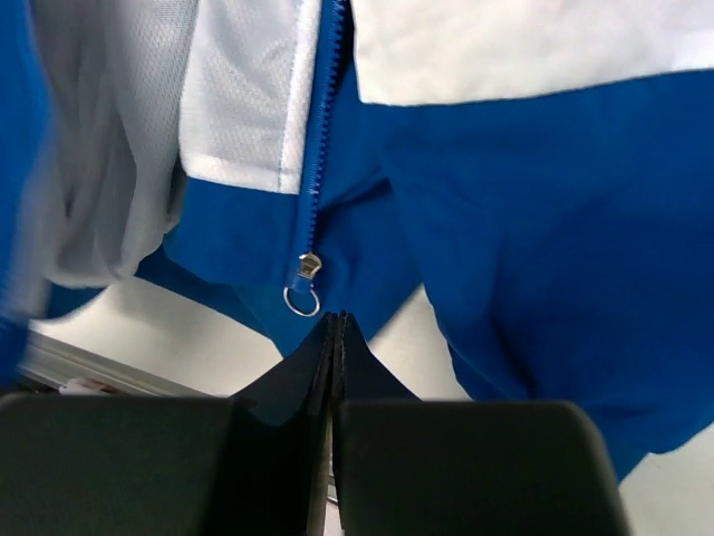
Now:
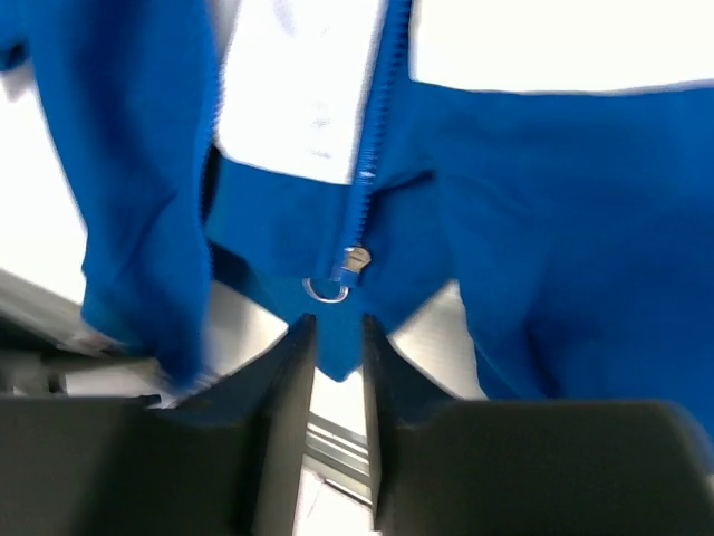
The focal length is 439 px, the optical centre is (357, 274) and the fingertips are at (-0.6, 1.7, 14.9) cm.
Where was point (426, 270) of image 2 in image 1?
[395, 275]
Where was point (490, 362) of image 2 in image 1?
[465, 359]
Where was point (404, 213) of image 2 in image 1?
[368, 223]
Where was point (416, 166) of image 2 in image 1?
[372, 176]
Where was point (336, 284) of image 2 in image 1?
[307, 296]
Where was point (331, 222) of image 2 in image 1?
[283, 231]
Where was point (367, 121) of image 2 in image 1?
[310, 136]
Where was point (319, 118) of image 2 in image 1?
[265, 135]
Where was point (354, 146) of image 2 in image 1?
[299, 159]
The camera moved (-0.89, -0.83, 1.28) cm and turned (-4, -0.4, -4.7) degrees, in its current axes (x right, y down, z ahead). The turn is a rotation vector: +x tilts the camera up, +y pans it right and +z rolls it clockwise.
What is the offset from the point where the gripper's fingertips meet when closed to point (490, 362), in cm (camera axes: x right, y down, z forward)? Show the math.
Same point in image 1: (465, 359)
Lens distortion: small
With the camera's turn undone = (465, 359) rotated by (4, 0.4, 4.7) degrees = (461, 336)
Parallax in x = 461 - 490 = -29 px
Pixels from centre = 461 - 357 = 104 px
Depth = (focal length * move right - pixels from centre * move ahead) / parallax = (439 * (-0.89) - 104 * 1.28) / (-29) = (-390.71 - 133.12) / (-29) = -523.83 / (-29) = 18.1 cm
Right of the camera = (x - centre x) * depth / focal length = (490 - 357) * 18.1 / 439 = 5.5 cm
Down from the camera = (y - centre y) * depth / focal length = (362 - 274) * 18.1 / 439 = 3.6 cm
From the fingertips = (right, down, depth) - fingertips = (5.5, 3.6, 18.1) - (-0.6, 1.7, 14.9) = (6.1, 1.9, 3.2) cm
Between the fingers? no
